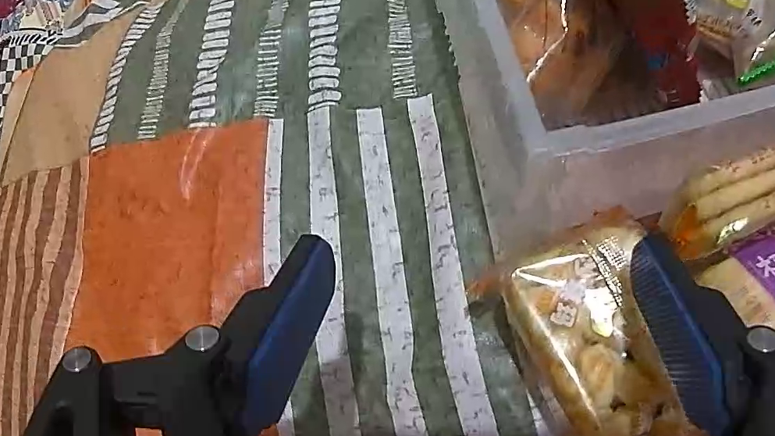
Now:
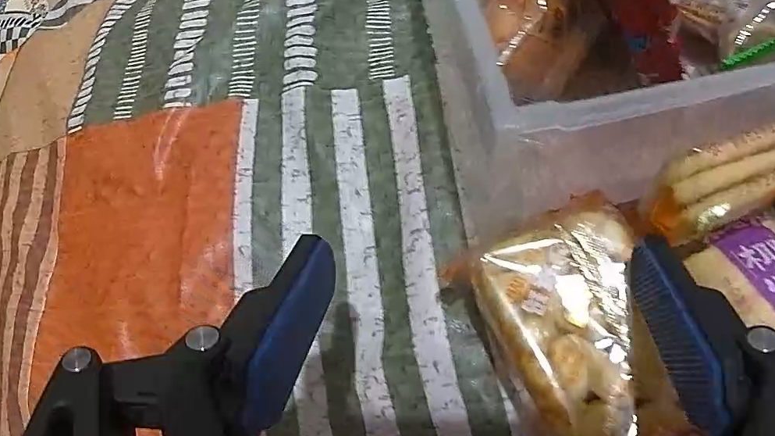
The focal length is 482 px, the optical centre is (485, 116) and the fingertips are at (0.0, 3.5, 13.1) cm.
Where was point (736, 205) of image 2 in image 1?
[754, 218]
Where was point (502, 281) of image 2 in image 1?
[532, 294]
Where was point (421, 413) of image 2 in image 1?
[451, 423]
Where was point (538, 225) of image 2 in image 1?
[564, 240]
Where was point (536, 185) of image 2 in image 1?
[561, 201]
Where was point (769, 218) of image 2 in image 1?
out of view
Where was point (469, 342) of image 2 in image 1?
[497, 354]
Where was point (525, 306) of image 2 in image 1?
[554, 318]
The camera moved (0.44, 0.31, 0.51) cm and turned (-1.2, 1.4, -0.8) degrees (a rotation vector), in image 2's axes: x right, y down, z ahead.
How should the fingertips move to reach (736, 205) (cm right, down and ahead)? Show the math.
In image 1: (754, 218)
Lens distortion: too large to triangulate
Estimated depth ≈ 12.0 cm
Right of the camera ≈ 7.0 cm
Down from the camera ≈ 2.5 cm
Offset = (right, down, depth) - fingertips = (7.0, 2.5, 12.0) - (0.0, 3.5, 13.1) = (7.0, -1.0, -1.1) cm
Between the fingers? no
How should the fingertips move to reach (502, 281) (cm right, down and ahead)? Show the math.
In image 1: (532, 294)
Lens distortion: small
Without the rotation = (532, 294) rotated by (1.2, -1.4, 0.8) degrees = (517, 283)
Disparity in x = 517 - 502 = 15 px
Pixels from centre = 517 - 485 = 32 px
Depth = (focal length × move right - pixels from centre × move ahead) / disparity = (482 × 0.44 - 32 × 0.51) / 15 = (212.08 - 16.32) / 15 = 195.76 / 15 = 13.1 cm
Right of the camera ≈ 0.5 cm
Down from the camera ≈ 4.7 cm
Offset = (right, down, depth) - fingertips = (0.5, 4.7, 13.1) - (0.0, 3.5, 13.1) = (0.5, 1.2, 0.0) cm
Between the fingers? maybe
